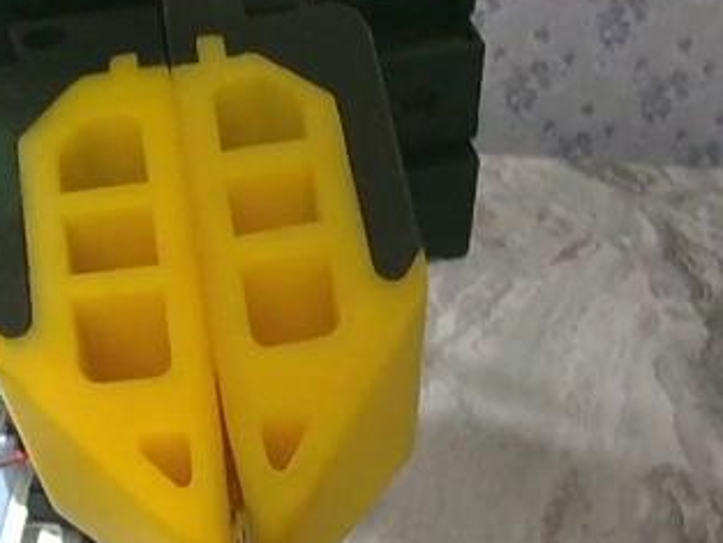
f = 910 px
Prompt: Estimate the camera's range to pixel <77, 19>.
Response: The range from the camera to pixel <77, 19> is 12.6 cm.

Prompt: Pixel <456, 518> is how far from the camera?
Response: Along the camera's viewing axis, pixel <456, 518> is 48.7 cm out.

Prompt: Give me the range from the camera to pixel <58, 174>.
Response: From where the picture was taken, pixel <58, 174> is about 10.5 cm away.

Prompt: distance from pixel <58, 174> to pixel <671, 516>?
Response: The direct distance between pixel <58, 174> and pixel <671, 516> works out to 47.7 cm.

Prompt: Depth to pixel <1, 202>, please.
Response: The image puts pixel <1, 202> at a depth of 10.3 cm.

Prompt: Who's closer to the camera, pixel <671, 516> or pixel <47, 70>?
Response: Measured from the camera, the closer of pixel <671, 516> and pixel <47, 70> is pixel <47, 70>.

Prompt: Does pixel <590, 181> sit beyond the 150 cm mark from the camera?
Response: no

